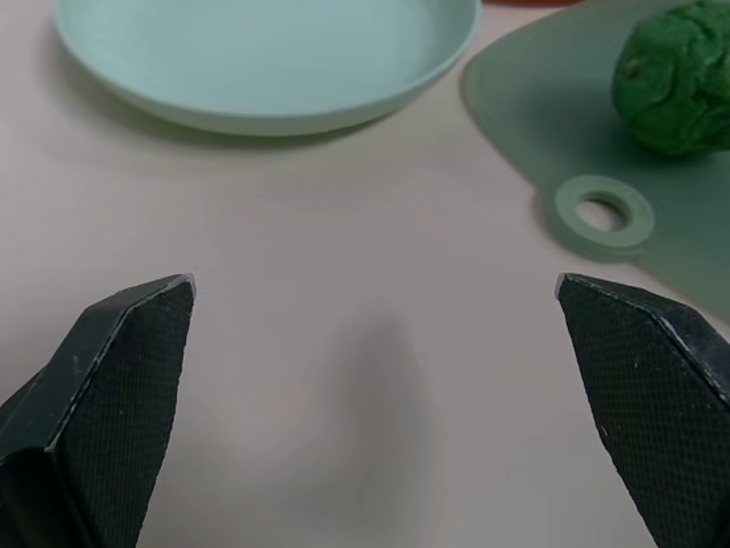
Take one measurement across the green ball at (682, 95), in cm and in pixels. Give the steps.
Real size ≈ 5.4 cm
Opposite edges: (682, 4), (682, 157)
Size in the image = 157 - 4 = 153 px
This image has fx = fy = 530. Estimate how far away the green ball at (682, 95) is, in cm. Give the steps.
Distance from the camera = focal length · real size / size in the image = 530 · 5.4 / 153 = 18.7 cm
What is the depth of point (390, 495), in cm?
13.0
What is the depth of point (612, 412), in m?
0.084
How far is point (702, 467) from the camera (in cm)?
6.4
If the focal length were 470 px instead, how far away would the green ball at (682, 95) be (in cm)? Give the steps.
Distance from the camera = focal length · real size / size in the image = 470 · 5.4 / 153 = 16.6 cm
